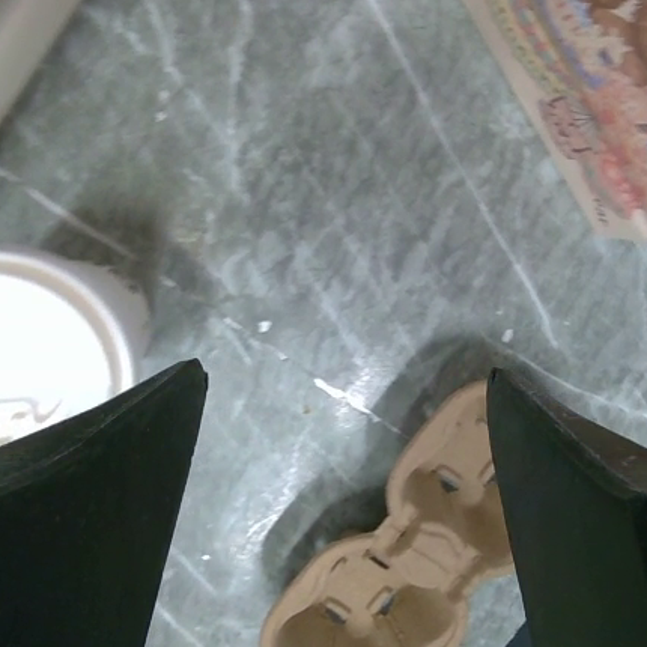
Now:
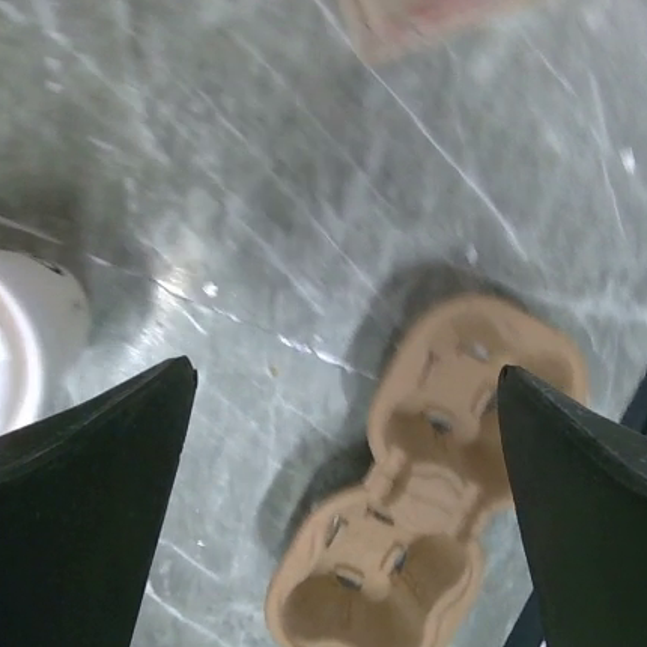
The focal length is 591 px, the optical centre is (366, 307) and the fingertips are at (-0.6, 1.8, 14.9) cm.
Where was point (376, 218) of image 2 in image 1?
[428, 286]
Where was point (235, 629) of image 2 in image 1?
[221, 642]
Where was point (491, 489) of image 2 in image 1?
[486, 555]
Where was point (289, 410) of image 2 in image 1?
[313, 447]
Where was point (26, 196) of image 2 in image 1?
[113, 210]
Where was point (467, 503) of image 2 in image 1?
[463, 564]
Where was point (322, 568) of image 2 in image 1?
[317, 601]
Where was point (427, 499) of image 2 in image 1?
[429, 556]
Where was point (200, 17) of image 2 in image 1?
[305, 76]
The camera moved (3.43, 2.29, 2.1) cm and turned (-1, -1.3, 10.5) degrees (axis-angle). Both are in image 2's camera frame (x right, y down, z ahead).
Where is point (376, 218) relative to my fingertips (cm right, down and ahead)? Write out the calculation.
Same point in image 1: (428, 286)
Lens distortion: small
Corrected for the turn = (428, 286) rotated by (1, 1.3, -10.5) degrees = (436, 263)
Parallax in x = 436 - 376 = 60 px
Pixels from centre = 436 - 366 = 70 px
Depth = (focal length * move right - pixels from centre * move ahead) / parallax = (591 * 3.43 - 70 * 2.1) / 60 = (2027.13 - 147) / 60 = 1880.13 / 60 = 31.3 cm
Right of the camera = (x - centre x) * depth / focal length = (376 - 366) * 31.3 / 591 = 0.5 cm
Down from the camera = (y - centre y) * depth / focal length = (218 - 307) * 31.3 / 591 = -4.7 cm
From the fingertips = (right, down, depth) - fingertips = (0.5, -4.7, 31.3) - (-0.6, 1.8, 14.9) = (1.1, -6.5, 16.4) cm
Is that point where the fingertips would close? no
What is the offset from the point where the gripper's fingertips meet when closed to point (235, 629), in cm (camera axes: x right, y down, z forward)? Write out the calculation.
Same point in image 1: (221, 642)
Lens distortion: small
Corrected for the turn = (221, 642) rotated by (1, 1.3, -10.5) degrees = (298, 646)
Parallax in x = 298 - 235 = 63 px
Pixels from centre = 298 - 366 = -68 px
Depth = (focal length * move right - pixels from centre * move ahead) / parallax = (591 * 3.43 - (-68) * 2.1) / 63 = (2027.13 - (-142.8)) / 63 = 2169.93 / 63 = 34.4 cm
Right of the camera ≈ -7.7 cm
Down from the camera ≈ 19.0 cm
From the fingertips = (right, down, depth) - fingertips = (-7.7, 19.0, 34.4) - (-0.6, 1.8, 14.9) = (-7.1, 17.2, 19.5) cm
Is that point where the fingertips would close? no
